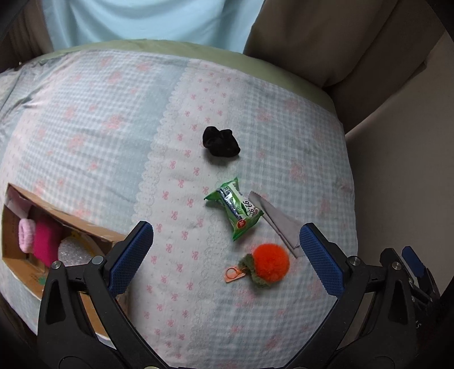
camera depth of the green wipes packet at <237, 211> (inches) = 10.7
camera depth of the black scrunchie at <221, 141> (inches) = 12.7
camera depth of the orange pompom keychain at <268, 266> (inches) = 9.9
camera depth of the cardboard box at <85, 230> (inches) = 6.7
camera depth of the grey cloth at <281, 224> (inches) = 13.1
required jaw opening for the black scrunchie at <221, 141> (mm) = 72
